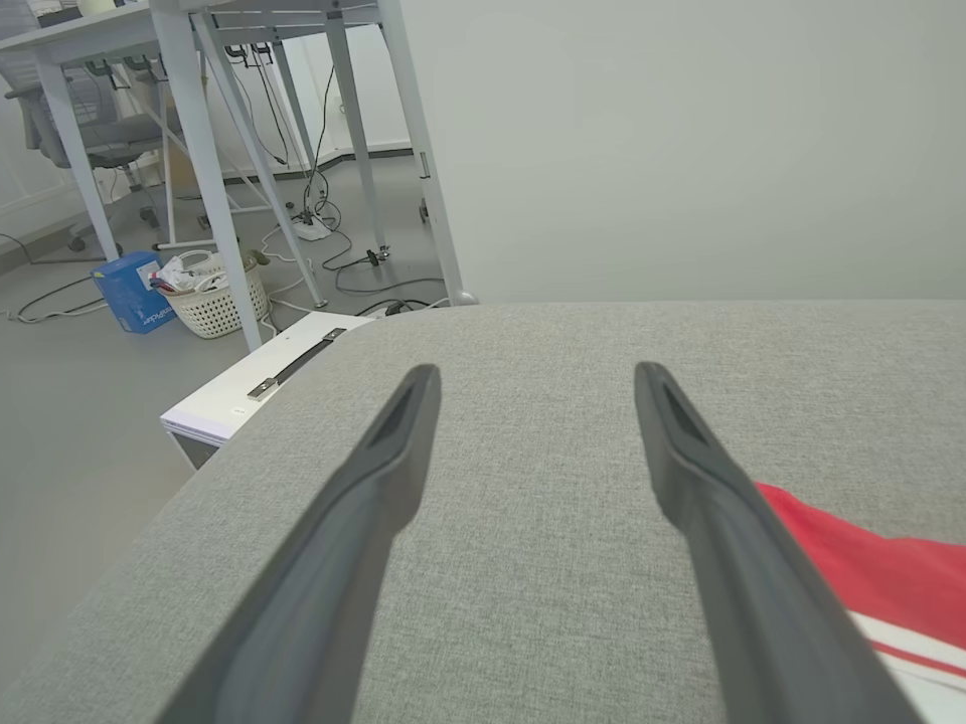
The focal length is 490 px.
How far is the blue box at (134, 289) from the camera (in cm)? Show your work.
Actual size: about 22.6 cm
Endpoints: (120, 258), (153, 329)
Size in pixels = sqrt((153 - 120)^2 + (329 - 258)^2) = 78 px
Distance = focal length * actual size / size in pixels = 490 * 22.6 / 78 = 142.0 cm
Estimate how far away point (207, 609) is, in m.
0.247
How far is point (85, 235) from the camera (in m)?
2.466
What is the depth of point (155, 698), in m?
0.213
